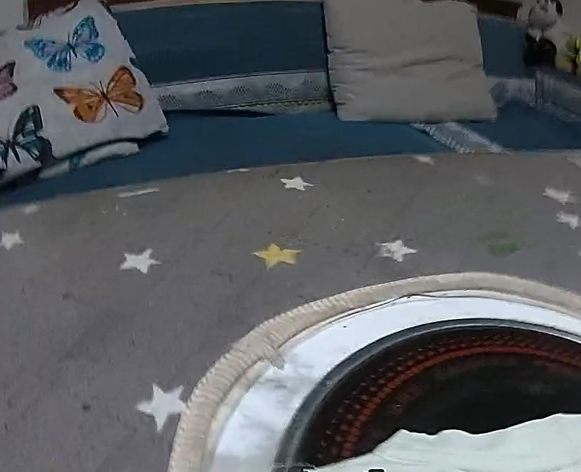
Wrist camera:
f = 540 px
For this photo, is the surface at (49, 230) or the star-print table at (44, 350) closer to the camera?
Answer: The star-print table at (44, 350).
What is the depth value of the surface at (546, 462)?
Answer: 7.5 inches.
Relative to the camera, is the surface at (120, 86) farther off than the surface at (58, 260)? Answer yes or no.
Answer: Yes.
